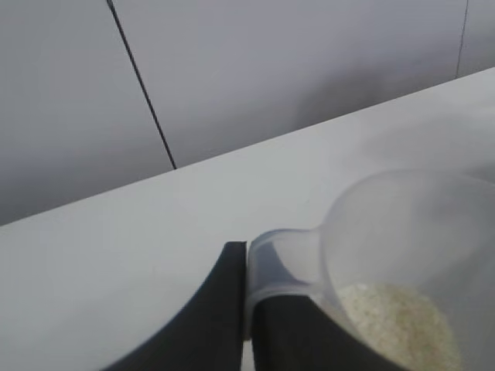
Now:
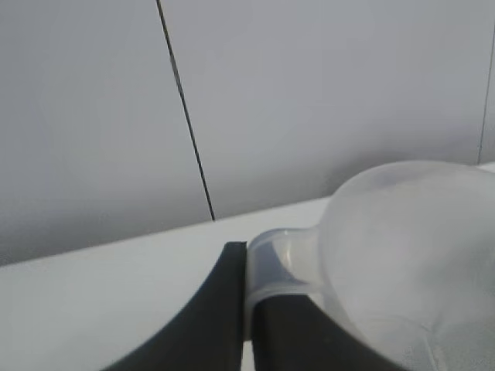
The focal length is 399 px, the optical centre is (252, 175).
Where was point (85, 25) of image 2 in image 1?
out of view
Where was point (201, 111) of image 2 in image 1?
[143, 41]
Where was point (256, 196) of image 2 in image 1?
[220, 137]
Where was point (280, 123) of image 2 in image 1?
[238, 48]
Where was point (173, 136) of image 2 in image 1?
[114, 75]
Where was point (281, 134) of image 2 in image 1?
[241, 62]
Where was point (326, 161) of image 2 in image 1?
[294, 89]
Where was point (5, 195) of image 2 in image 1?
out of view
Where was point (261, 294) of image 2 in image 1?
on the gripper
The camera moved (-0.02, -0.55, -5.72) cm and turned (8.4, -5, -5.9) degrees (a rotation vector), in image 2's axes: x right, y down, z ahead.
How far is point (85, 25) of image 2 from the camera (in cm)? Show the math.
Same point in image 1: out of view, so can't triangulate
Depth by eye ≈ 44.4 cm
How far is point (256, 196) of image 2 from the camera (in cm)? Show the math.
Same point in image 1: (220, 137)
Lens distortion: small
With the camera's turn undone = (220, 137) rotated by (-8.4, 5, 5.9) degrees = (256, 194)
Disparity in y = 194 - 196 = -2 px, too small to triangulate
Depth by eye ≈ 56.4 cm
